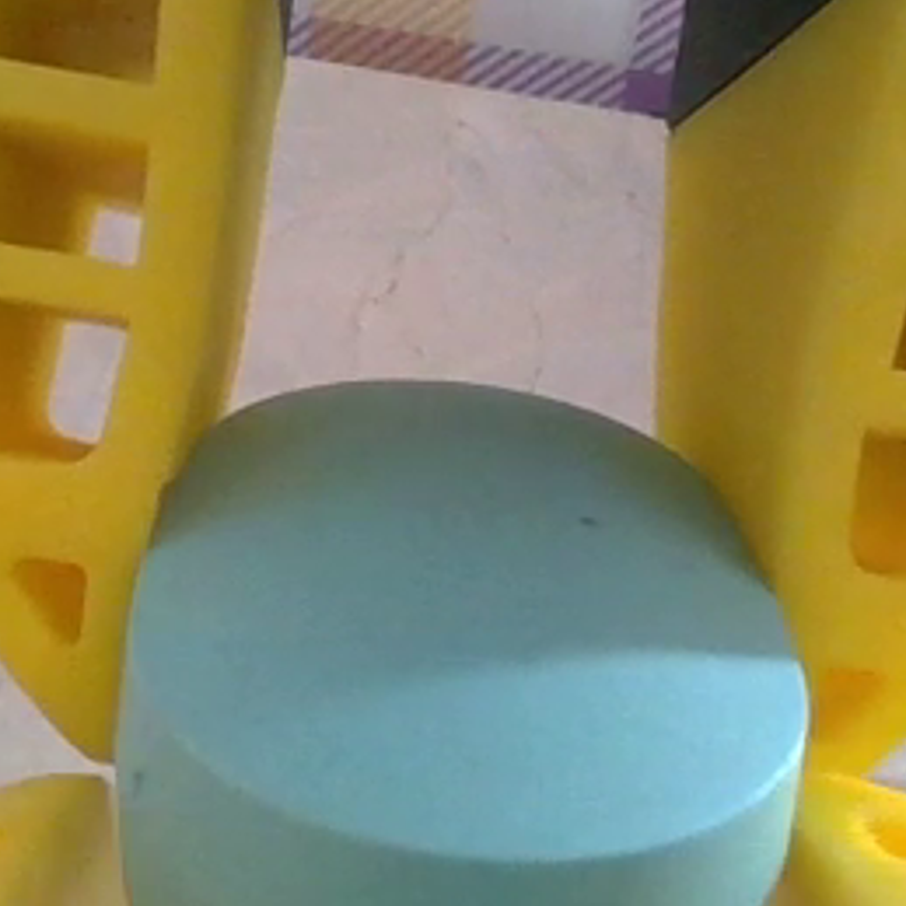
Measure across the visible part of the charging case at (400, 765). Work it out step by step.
Real size ≈ 3.6 cm
Endpoints: (119, 730), (793, 814)
Size in pixels = √((793 - 119)² + (814 - 730)²) = 679 px
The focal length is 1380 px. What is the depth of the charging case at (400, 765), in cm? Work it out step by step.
Depth = focal length × real size / size in pixels = 1380 × 3.6 / 679 = 7.3 cm
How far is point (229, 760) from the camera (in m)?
0.067
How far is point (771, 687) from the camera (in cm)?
7.7
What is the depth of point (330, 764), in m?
0.068
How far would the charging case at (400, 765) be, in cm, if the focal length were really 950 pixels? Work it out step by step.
Depth = focal length × real size / size in pixels = 950 × 3.6 / 679 = 5.0 cm
